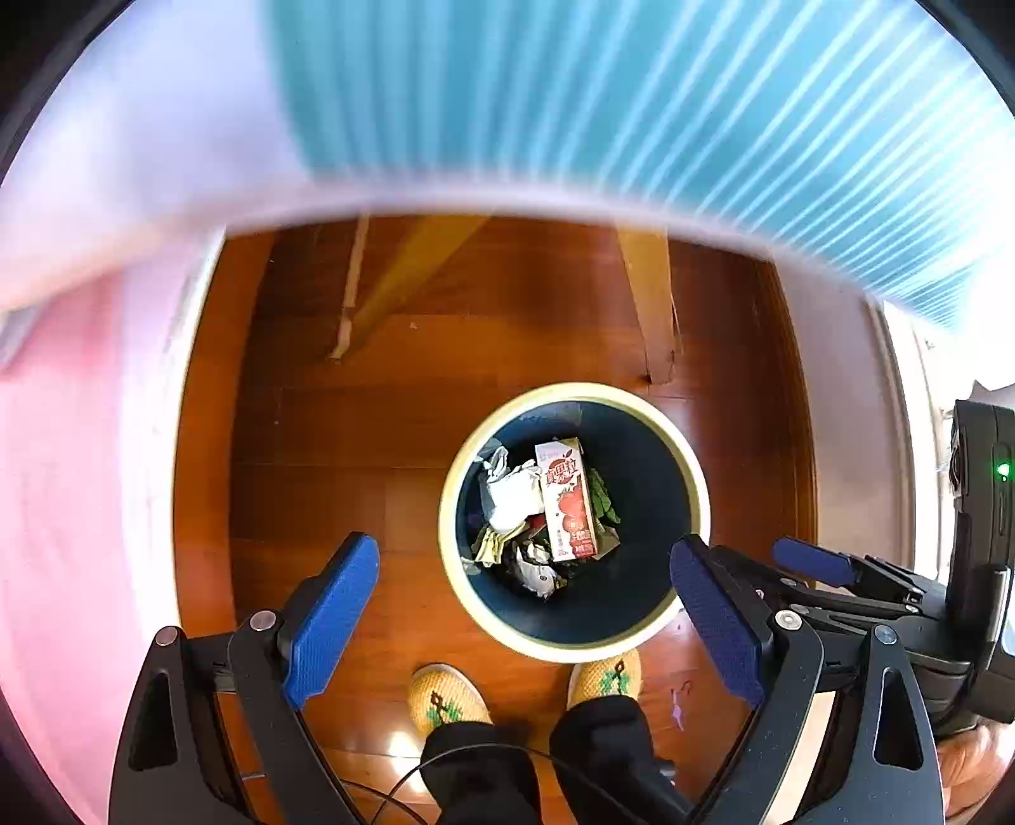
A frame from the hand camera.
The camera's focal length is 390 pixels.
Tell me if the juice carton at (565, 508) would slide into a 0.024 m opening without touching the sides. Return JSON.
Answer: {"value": false}
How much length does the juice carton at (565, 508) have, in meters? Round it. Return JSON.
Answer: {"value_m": 0.14}
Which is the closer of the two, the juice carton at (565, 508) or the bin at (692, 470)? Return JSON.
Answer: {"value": "bin"}
